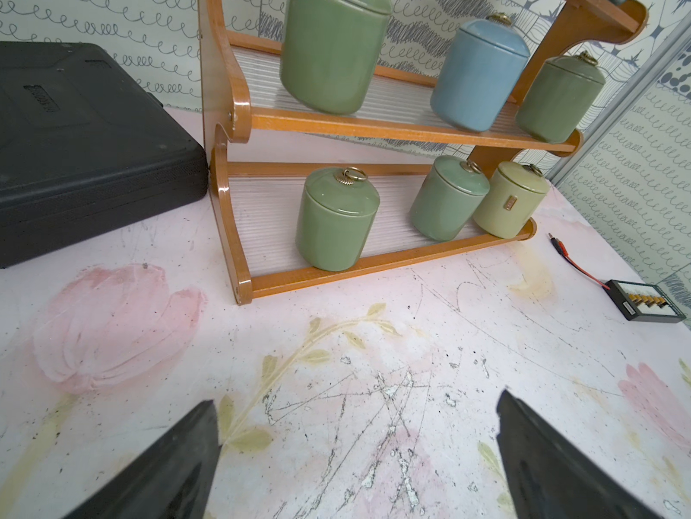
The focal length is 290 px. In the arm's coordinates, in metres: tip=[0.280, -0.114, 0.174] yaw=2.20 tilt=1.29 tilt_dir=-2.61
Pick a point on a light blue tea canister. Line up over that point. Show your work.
Light blue tea canister: at (488, 55)
Going straight down, the gripper lands at: (289, 500)
Gap right in the picture ≈ 0.100 m
Gap up in the picture ≈ 0.276 m
Picture right, in the arm's axes = (cos(yaw), sin(yaw)) = (cos(2.20), sin(2.20)) = (-0.589, 0.808)
Picture up, in the arm's axes = (-sin(yaw), cos(yaw)) = (-0.808, -0.589)
Move = gap right × picture right + gap up × picture up = 0.100 × (-0.589, 0.808) + 0.276 × (-0.808, -0.589) = (-0.282, -0.082) m
Goal = tip + move = (0.280, -0.114) + (-0.282, -0.082) = (-0.002, -0.196) m
Distance to move = √((-0.282)² + (-0.082)²) = 0.294 m
Lined up before moving (within 0.02 m)? 0.294 ≥ 0.02, so no
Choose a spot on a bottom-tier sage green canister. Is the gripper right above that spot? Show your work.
Bottom-tier sage green canister: at (519, 188)
Going straight down, the gripper lands at: (289, 500)
Gap right in the picture ≈ 0.253 m
Gap up in the picture ≈ 0.320 m
Picture right, in the arm's axes = (cos(yaw), sin(yaw)) = (cos(2.20), sin(2.20)) = (-0.589, 0.808)
Picture up, in the arm's axes = (-sin(yaw), cos(yaw)) = (-0.808, -0.589)
Move = gap right × picture right + gap up × picture up = 0.253 × (-0.589, 0.808) + 0.320 × (-0.808, -0.589) = (-0.408, 0.016) m
Goal = tip + move = (0.280, -0.114) + (-0.408, 0.016) = (-0.128, -0.098) m
Distance to move = √((-0.408)² + 0.016²) = 0.408 m
Lined up (within 0.02 m)? 0.408 ≥ 0.02, so no
